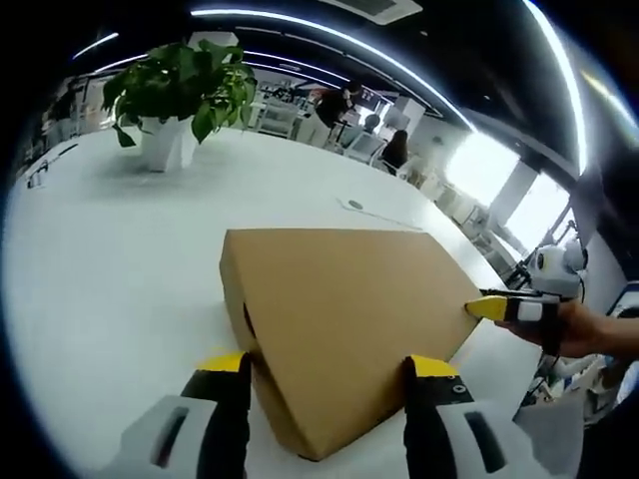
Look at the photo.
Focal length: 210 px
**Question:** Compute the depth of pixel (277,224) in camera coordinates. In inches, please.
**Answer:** ~13.0in

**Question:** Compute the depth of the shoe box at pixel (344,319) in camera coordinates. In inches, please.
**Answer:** ~4.6in

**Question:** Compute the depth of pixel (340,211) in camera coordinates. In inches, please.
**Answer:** ~17.9in

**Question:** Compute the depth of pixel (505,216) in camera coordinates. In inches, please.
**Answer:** ~119.5in

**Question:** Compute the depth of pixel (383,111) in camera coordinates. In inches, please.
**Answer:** ~105.1in

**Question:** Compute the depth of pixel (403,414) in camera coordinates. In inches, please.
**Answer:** ~6.6in

